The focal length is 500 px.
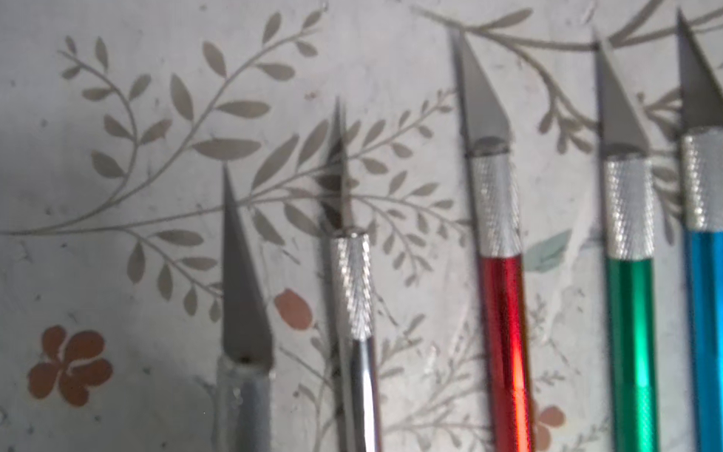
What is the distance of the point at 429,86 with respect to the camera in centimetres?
10.9

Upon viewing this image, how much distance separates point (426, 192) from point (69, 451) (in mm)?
91

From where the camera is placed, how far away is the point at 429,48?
0.356 feet

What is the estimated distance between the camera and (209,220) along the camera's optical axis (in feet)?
0.32

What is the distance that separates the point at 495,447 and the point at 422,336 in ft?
0.10

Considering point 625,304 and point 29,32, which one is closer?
point 29,32

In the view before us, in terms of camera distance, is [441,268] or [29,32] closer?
[29,32]

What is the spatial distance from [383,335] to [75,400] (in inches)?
2.61

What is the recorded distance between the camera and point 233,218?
3.85 inches

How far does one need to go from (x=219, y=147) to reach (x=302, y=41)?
2.6cm

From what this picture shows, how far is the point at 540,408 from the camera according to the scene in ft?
0.41

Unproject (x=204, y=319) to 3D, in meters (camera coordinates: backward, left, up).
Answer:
(-0.098, 0.033, -0.018)

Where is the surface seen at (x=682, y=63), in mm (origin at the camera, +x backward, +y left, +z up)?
(-127, -66, 32)

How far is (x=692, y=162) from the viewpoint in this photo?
0.13 meters

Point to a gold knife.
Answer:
[241, 283]

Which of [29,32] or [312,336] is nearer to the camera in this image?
[29,32]

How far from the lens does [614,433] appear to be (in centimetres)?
13.3

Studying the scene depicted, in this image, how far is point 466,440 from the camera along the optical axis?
12.1 cm
